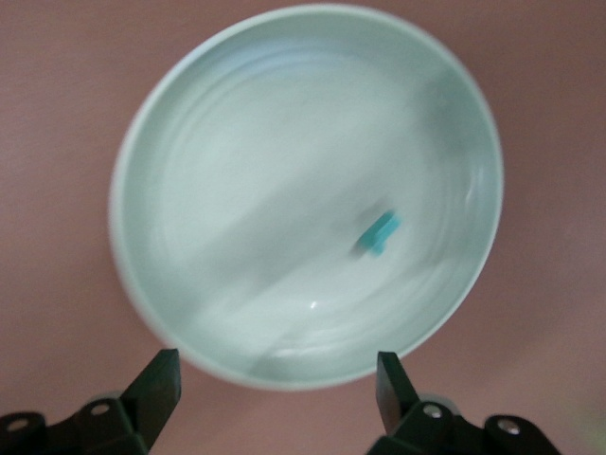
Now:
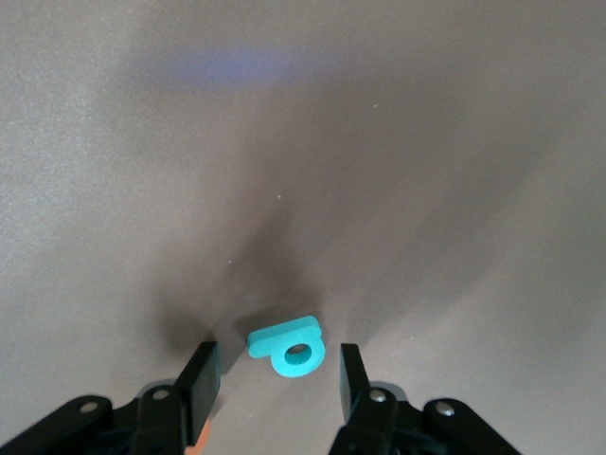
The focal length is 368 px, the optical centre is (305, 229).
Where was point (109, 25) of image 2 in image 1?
out of view
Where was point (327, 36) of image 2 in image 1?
[63, 400]
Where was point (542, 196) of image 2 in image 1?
out of view
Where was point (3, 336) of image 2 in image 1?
out of view
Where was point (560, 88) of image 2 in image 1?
[227, 431]
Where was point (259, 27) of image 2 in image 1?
[18, 395]
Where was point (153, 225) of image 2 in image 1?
out of view
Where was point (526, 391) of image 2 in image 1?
out of view
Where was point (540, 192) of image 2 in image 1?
out of view
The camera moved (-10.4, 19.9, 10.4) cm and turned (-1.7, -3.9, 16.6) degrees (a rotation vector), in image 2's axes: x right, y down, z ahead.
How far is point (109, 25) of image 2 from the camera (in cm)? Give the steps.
Same point in image 1: out of view, so can't triangulate
Estimated depth ~ 11.2 cm
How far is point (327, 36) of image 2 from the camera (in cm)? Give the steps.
Same point in image 1: (63, 400)
Lens distortion: small
Corrected for the turn = (63, 400) rotated by (1.7, 3.9, -16.6) degrees = (154, 436)
Shift in y = 436 - 36 = 400 px
Pixels from centre = 436 - 229 = 207 px
Depth = (focal length * move down - pixels from centre * move ahead) / shift = (368 * 19.9 - 207 * 10.4) / 400 = (7323.2 - 2152.8) / 400 = 5170.4 / 400 = 12.9 cm
